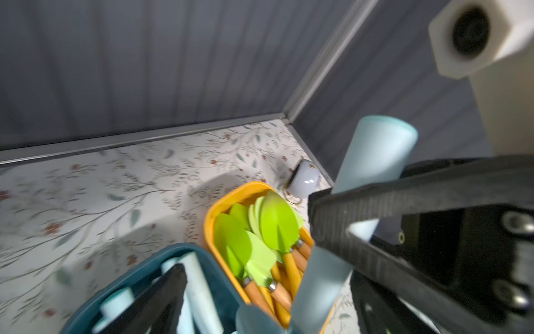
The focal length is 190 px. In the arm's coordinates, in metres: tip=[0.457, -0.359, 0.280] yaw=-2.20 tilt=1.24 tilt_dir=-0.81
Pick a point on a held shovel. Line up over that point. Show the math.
Held shovel: at (372, 156)
Spot straight below the gripper: (193, 313)
Gap right in the picture ≈ 0.012 m
Gap up in the picture ≈ 0.025 m
Picture right, in the arm's axes = (cos(yaw), sin(yaw)) = (cos(-2.20), sin(-2.20)) = (-0.589, -0.808)
Picture up, in the arm's axes = (-sin(yaw), cos(yaw)) = (0.808, -0.589)
Move = gap right × picture right + gap up × picture up = 0.012 × (-0.589, -0.808) + 0.025 × (0.808, -0.589) = (0.013, -0.024) m
Target = tip + move = (0.457, -0.359) + (0.013, -0.024) = (0.470, -0.383) m
Distance to move = √(0.013² + (-0.024)²) = 0.027 m
Already lined up (within 0.02 m)? 0.027 ≥ 0.02, so no
